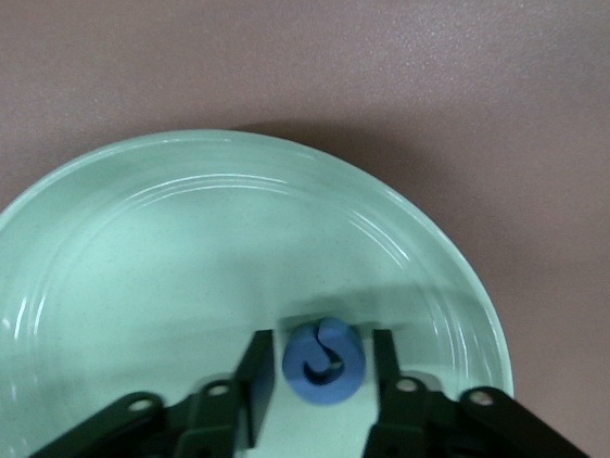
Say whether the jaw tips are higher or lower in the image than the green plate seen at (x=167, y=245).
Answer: lower
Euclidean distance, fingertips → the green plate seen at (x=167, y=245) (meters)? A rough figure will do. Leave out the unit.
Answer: 0.07
